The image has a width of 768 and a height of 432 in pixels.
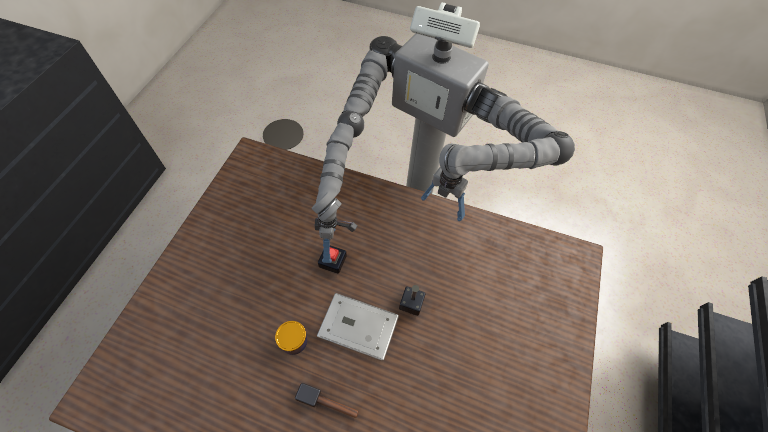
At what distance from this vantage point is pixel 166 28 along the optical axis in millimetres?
3274

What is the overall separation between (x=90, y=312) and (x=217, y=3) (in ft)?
9.207

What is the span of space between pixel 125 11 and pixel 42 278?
1853 millimetres

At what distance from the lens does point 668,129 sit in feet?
10.462

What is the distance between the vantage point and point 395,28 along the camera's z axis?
3699mm

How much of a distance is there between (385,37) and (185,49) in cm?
253.8

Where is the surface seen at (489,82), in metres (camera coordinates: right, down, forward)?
(0.847, -1.071, 3.388)

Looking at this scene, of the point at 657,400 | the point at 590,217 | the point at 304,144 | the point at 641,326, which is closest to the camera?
the point at 657,400

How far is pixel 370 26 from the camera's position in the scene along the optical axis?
370.2 centimetres

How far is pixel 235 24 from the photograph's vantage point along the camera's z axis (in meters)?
3.656

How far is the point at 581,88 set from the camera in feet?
11.112

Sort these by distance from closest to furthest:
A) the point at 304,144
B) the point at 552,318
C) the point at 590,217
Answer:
1. the point at 552,318
2. the point at 590,217
3. the point at 304,144

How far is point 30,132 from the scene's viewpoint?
1.907 meters

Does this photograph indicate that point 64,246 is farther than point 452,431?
Yes

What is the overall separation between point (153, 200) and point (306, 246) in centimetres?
155.4

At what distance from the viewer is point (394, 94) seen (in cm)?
172.8

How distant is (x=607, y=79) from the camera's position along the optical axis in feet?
11.324

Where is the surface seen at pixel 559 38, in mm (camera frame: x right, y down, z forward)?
(1452, -1469, 3493)

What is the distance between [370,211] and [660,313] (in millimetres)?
1867

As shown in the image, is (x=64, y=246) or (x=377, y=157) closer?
(x=64, y=246)

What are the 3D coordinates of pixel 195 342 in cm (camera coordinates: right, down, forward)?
(-67.7, 45.5, 151.7)

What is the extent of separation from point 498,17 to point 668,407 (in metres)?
3.008

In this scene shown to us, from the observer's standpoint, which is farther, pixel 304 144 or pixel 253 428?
pixel 304 144
